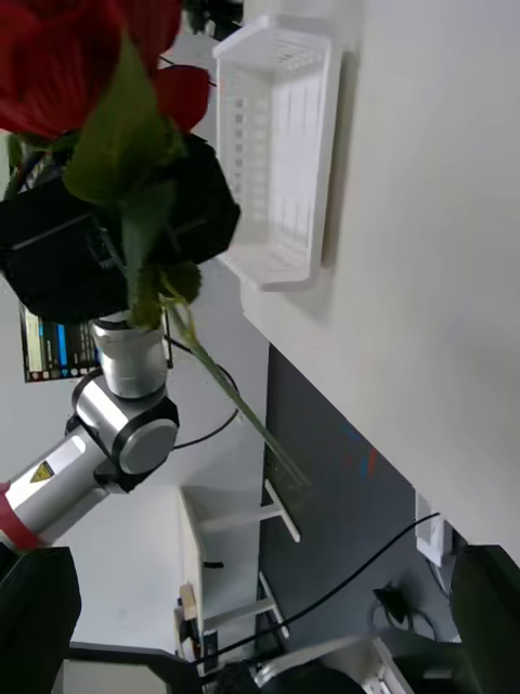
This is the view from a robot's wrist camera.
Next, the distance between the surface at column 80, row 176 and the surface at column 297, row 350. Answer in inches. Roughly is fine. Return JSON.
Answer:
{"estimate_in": 28}
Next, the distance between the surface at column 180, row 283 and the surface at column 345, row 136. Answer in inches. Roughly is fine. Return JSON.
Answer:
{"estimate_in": 21}
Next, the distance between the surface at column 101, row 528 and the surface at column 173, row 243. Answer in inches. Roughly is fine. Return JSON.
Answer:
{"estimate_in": 126}
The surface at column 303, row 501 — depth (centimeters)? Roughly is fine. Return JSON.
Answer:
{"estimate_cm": 282}
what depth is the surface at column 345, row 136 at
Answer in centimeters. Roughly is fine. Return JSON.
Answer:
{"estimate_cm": 60}
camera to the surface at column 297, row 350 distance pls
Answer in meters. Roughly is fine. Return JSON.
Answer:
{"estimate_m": 0.84}
